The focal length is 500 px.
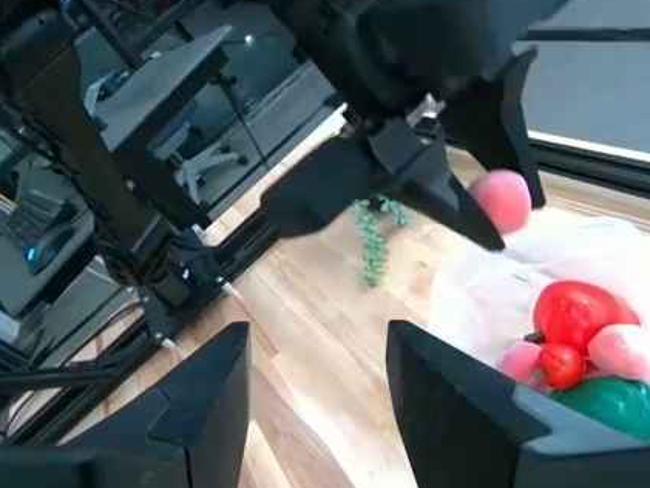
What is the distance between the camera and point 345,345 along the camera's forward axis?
485 mm

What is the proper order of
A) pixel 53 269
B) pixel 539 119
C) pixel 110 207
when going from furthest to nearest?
pixel 539 119 > pixel 53 269 > pixel 110 207

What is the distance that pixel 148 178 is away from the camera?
110.9 centimetres

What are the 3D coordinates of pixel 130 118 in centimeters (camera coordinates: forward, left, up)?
(114.9, 45.7, 29.5)

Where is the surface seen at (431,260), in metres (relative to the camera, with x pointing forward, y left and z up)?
(0.504, -0.103, -0.016)

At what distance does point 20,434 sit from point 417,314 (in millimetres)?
585

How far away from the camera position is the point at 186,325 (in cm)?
64.9

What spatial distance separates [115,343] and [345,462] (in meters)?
0.429

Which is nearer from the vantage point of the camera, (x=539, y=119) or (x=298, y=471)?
(x=298, y=471)

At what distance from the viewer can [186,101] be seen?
3.777ft

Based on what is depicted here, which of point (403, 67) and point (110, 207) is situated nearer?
point (403, 67)

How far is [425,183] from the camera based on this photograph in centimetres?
24.1

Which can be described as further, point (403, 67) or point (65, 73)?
point (65, 73)

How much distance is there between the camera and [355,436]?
409 millimetres

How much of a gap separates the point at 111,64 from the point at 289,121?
1.905m

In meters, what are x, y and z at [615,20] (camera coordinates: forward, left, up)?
(2.176, -1.175, 0.908)

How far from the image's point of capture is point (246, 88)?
12.141 feet

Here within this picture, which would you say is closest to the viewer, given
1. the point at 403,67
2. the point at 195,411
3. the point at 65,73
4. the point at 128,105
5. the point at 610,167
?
the point at 195,411

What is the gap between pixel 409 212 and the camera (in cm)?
57.6

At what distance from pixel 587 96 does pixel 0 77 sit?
6.615 feet

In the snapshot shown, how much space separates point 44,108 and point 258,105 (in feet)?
11.474

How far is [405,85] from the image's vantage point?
0.231m

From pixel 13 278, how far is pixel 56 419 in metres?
0.545
